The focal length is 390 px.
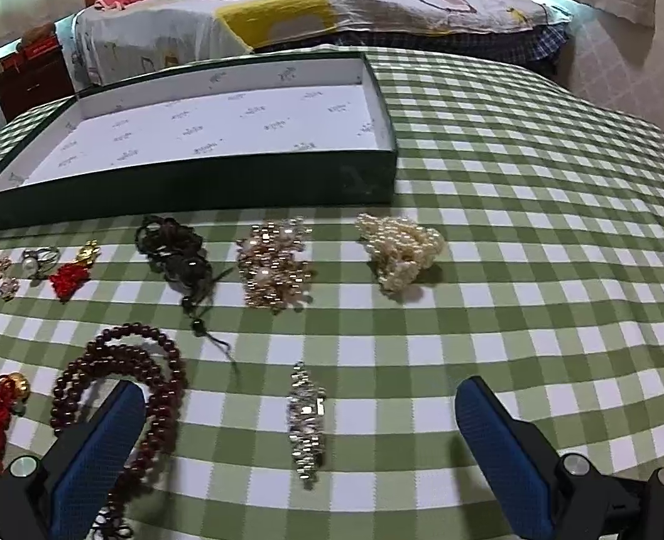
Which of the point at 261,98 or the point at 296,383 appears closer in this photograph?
the point at 296,383

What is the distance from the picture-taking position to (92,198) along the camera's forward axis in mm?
208

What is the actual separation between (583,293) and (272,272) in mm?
159

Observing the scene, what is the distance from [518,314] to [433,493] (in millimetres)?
91

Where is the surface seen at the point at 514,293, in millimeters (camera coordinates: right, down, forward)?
(89, 11, 172)

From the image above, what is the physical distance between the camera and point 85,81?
1.811 meters

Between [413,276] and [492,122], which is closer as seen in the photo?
[413,276]

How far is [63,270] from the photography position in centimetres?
17.8

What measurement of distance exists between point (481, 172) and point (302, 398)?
0.636 ft

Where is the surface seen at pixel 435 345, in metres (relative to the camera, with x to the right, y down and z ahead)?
(0.043, 0.031, 0.154)

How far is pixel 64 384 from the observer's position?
129 millimetres

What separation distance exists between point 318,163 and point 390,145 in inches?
1.92

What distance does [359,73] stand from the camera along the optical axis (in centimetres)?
34.7

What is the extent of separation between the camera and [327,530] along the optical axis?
10.4 cm

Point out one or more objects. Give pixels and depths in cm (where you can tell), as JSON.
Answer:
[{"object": "dark red bead string", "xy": [166, 394]}, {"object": "small sparkly brooch", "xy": [306, 420], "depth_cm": 13.2}]

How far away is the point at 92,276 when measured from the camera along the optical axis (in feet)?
0.610

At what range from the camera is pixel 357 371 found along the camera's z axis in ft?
0.482

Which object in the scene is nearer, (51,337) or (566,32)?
(51,337)
